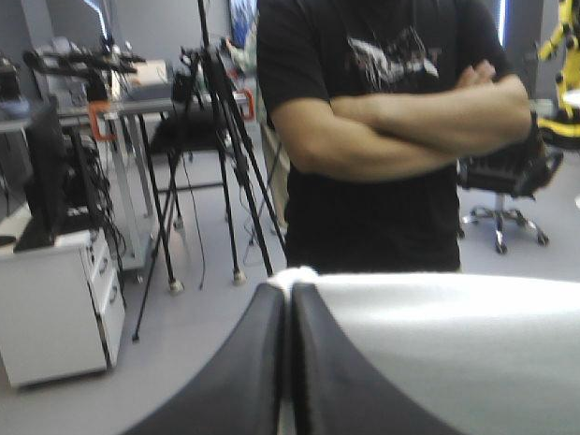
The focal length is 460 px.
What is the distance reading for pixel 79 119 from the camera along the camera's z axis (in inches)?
81.30

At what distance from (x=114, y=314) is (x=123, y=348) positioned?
16.5cm

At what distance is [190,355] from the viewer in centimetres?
208.9

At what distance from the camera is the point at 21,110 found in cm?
230.1

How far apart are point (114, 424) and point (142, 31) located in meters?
3.538

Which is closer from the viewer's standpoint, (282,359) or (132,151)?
(282,359)

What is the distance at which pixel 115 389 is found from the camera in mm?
1937

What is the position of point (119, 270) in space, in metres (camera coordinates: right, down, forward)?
(-0.894, 0.278, 2.446)

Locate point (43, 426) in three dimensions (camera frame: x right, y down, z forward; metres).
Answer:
(-0.926, 0.783, 1.788)

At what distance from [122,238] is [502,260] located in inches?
80.95

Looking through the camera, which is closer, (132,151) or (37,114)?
(37,114)

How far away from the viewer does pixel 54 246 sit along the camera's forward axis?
5.766ft

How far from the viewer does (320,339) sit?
89 mm

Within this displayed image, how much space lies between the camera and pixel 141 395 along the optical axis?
1896 mm

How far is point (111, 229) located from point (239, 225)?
1.055 meters

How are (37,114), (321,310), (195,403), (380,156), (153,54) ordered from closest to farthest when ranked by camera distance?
1. (195,403)
2. (321,310)
3. (380,156)
4. (37,114)
5. (153,54)

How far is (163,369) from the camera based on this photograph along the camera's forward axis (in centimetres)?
202.7

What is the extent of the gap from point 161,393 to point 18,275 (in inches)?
28.13

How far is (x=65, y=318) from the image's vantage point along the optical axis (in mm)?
1880

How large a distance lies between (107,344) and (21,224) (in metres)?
0.619

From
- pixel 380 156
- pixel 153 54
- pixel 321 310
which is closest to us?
pixel 321 310

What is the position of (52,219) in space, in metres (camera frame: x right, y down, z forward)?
(-0.877, 0.006, 1.720)

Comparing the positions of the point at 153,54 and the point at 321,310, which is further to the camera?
the point at 153,54
